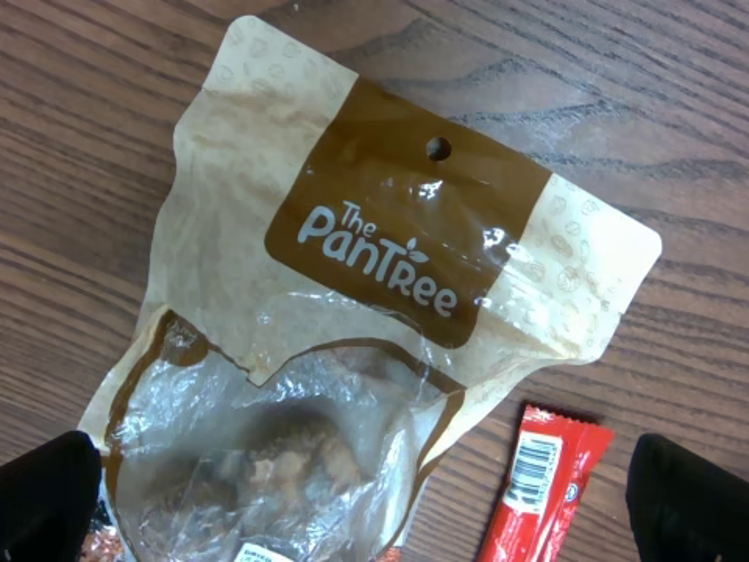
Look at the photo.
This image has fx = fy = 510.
How far is the tan PanTree snack bag seen at x=389, y=267 from my fingertips? Report lengths in millimeters. Around 71 mm, I'd say.
